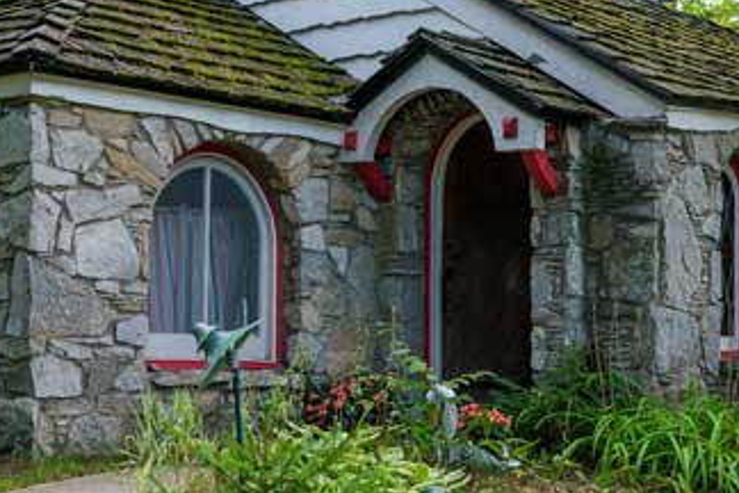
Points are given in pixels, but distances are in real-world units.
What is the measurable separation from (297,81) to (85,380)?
10.2 feet

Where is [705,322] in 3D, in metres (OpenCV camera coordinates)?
(2.50, 0.57, 9.23)

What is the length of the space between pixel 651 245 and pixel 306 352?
8.67ft

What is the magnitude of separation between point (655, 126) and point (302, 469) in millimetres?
5921

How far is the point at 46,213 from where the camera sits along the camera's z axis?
798 cm

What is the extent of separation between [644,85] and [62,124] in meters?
4.00

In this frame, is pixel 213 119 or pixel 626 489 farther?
pixel 213 119

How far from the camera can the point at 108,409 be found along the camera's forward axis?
8.19 m

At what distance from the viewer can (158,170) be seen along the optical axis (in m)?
8.60

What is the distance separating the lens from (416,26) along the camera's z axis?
1043 centimetres

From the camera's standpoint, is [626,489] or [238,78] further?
[238,78]

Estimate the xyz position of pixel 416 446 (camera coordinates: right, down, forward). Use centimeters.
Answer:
(27, 115, 719)

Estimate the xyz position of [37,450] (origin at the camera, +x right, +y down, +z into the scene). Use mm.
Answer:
(-2067, 1276, 7831)

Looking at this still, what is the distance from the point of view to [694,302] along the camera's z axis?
29.8ft

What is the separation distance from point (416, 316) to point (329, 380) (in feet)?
3.40

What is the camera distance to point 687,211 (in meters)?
9.07

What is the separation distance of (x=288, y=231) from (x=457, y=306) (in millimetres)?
2079

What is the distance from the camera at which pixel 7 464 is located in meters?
7.70

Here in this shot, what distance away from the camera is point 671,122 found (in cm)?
894

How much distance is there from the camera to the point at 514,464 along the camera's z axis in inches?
288
